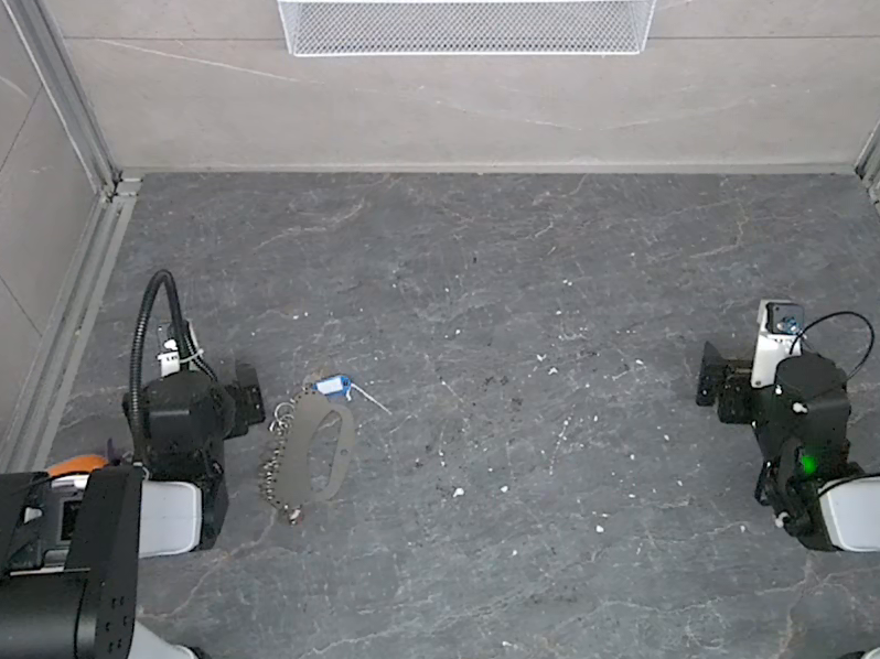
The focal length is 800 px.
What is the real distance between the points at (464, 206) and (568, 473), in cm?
42.9
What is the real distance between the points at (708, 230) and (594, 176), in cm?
18.7
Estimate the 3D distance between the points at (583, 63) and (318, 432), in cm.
60.4
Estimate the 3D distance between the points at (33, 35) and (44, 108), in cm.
11.0
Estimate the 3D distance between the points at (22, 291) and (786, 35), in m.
1.061
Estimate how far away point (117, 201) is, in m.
1.227
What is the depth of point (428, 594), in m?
0.842
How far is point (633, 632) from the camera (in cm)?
81.7
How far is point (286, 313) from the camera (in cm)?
106.9
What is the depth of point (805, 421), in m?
0.721
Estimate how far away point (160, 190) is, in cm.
121.6
